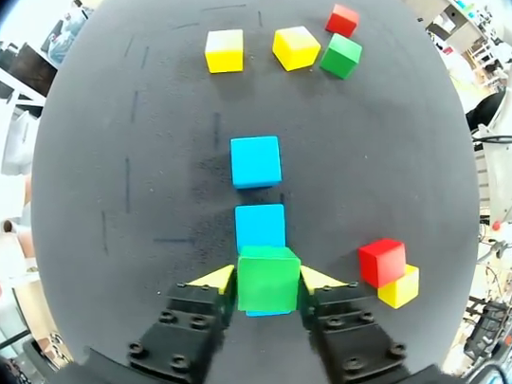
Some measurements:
The yellow cube near (224, 50) from the green cube near (268, 269), distance?
(A) 0.16 m
(B) 0.26 m
(A)
Edge to edge, how wide is the blue cube near (255, 155)? No need to be exact.
0.03 m
What distance separates the yellow cube near (224, 50) from the camera?
(A) 0.13 m
(B) 0.05 m
(C) 0.08 m
(D) 0.03 m
(A)
Can you tell me whether the red cube near (382, 259) or the green cube near (268, 269) is closer to the camera?
(A) the red cube
(B) the green cube
(B)
How far is the red cube near (382, 259) from the blue cube near (255, 155)?
(A) 0.12 m
(B) 0.07 m
(C) 0.22 m
(D) 0.39 m
(A)
